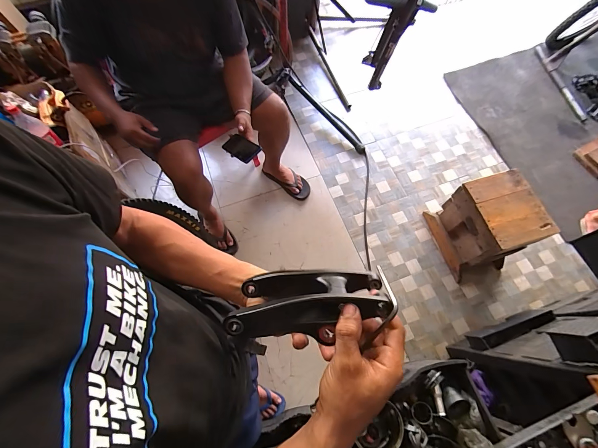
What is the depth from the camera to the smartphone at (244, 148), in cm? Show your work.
Opposite edges: (226, 140), (256, 157)
Actual span across the view: about 12.0 cm
Span in pixels = sqrt((256 - 226)^2 + (157 - 140)^2) = 34 px
Focal length: about 290 px
Distance from the camera = focal length * actual span / span in pixels = 290 * 12.0 / 34 = 102.4 cm
